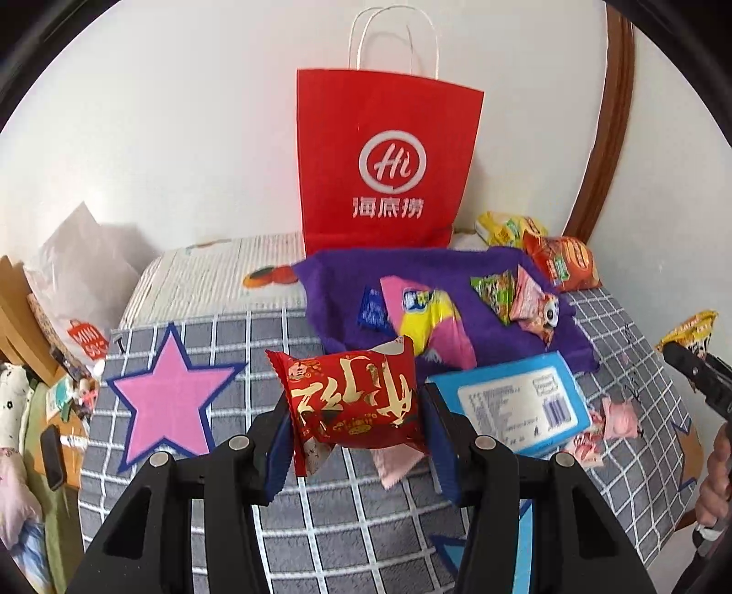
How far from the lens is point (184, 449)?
0.202m

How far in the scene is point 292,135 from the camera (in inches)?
13.56

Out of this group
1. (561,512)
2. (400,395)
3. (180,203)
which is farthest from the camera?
(180,203)

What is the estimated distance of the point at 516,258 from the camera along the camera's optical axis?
394 mm

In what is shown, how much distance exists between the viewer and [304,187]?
0.310 m

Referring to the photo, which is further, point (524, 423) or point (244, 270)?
point (244, 270)

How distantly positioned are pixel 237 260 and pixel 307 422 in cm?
37.4

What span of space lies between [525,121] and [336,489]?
0.645 metres

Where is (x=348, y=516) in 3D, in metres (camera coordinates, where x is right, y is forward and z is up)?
(-0.010, 0.183, -0.158)

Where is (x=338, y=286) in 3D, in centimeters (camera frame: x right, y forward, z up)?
(-2.8, 34.4, 3.9)

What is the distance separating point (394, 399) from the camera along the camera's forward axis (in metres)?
0.097

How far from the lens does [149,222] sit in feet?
1.210

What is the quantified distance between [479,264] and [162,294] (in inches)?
18.74

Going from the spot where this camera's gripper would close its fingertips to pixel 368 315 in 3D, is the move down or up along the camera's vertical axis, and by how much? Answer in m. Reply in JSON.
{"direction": "up", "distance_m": 0.037}

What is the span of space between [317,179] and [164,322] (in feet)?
0.858

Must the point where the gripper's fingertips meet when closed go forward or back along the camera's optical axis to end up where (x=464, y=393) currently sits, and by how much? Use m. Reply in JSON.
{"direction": "forward", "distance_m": 0.073}

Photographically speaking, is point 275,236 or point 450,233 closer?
point 450,233

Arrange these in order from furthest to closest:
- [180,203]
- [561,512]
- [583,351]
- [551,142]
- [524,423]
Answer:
1. [551,142]
2. [180,203]
3. [583,351]
4. [524,423]
5. [561,512]

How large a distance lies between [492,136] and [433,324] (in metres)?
0.405

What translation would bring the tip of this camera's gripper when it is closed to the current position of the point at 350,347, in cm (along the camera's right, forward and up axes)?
(-1.1, 16.1, 0.3)

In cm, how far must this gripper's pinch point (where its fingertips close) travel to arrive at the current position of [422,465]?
13.7

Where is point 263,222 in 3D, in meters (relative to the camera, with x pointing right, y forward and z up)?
(-0.167, 0.439, 0.161)

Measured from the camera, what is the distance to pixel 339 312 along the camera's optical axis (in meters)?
0.320

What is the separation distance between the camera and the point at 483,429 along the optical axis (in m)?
0.183

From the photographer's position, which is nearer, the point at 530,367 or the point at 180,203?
the point at 530,367

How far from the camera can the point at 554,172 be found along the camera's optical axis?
469 mm

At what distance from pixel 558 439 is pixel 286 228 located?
1.574 feet
